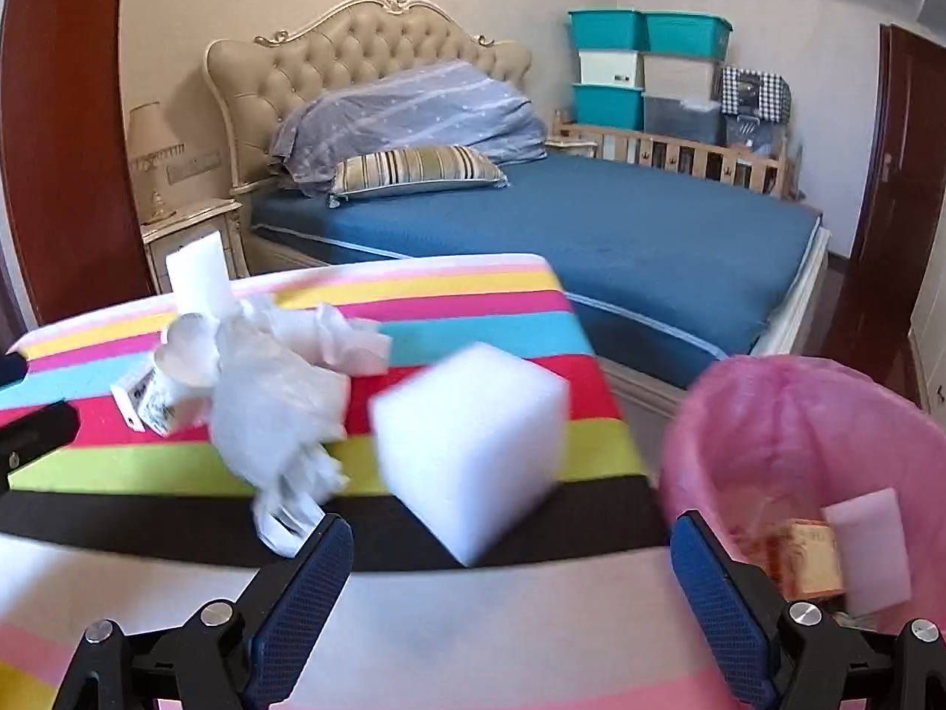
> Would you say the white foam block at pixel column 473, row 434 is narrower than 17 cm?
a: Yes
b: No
a
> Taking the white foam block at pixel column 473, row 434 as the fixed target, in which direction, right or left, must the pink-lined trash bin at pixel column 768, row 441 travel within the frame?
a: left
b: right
a
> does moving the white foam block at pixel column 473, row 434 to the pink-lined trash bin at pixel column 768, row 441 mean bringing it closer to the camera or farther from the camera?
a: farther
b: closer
a
